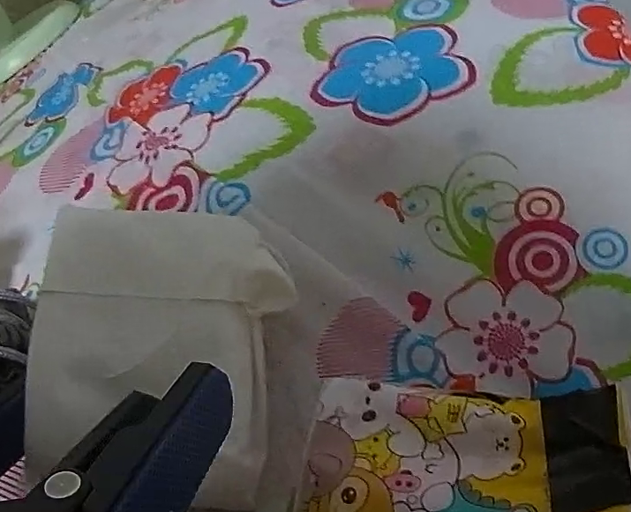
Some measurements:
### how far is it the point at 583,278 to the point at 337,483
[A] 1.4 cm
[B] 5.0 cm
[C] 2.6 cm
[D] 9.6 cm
[D]

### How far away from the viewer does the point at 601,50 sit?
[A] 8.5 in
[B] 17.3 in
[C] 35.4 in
[A]

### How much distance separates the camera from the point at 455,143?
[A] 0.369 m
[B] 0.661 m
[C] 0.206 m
[C]

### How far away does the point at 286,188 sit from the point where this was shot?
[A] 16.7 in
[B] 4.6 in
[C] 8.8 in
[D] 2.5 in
[C]

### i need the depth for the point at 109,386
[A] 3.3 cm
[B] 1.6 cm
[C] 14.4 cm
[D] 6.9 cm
[C]

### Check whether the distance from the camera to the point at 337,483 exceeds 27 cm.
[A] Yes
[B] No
[B]

